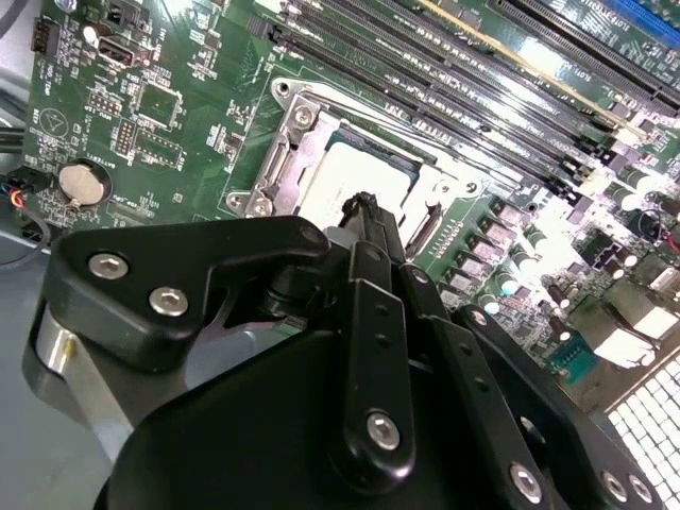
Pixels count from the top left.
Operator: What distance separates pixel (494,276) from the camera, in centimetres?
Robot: about 22.1 cm
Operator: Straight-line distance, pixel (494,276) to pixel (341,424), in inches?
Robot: about 7.0 in
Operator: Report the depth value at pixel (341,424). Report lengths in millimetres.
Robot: about 63 mm
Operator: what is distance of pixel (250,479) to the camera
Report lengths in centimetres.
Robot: about 5.7 cm
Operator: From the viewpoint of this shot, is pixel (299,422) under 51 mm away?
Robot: no
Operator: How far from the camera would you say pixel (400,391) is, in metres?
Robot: about 0.074 m
